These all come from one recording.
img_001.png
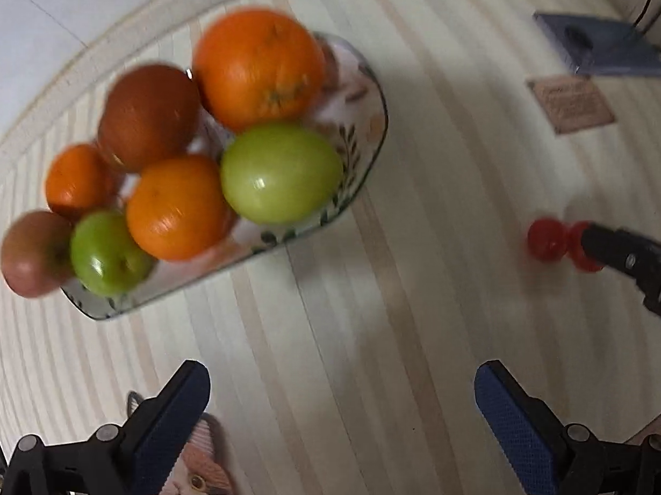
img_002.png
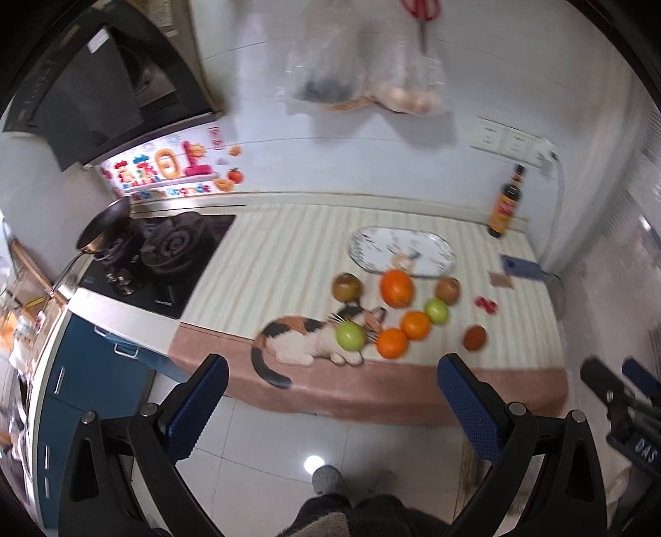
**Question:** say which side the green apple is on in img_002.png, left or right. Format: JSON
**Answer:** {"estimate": "right"}

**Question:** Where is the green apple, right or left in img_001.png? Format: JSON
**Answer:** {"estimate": "left"}

